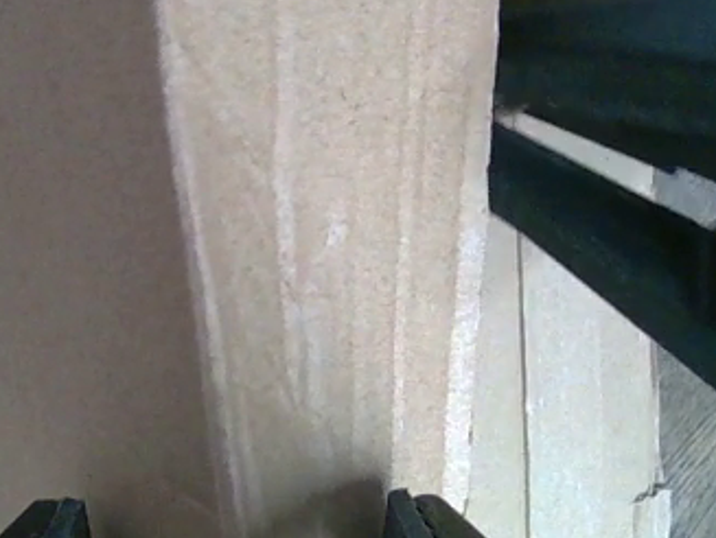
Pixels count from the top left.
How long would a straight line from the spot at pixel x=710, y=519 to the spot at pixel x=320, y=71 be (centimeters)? Looks like 26.2 centimeters.
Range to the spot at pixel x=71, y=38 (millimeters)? Somewhere near 76 millimeters.
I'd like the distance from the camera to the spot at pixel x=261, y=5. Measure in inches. Its depth is about 2.8 inches.
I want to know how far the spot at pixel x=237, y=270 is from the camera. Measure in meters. Depth: 0.075 meters.
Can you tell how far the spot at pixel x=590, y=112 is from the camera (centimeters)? Somewhere near 11.1 centimeters.
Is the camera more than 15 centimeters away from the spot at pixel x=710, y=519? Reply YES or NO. YES.
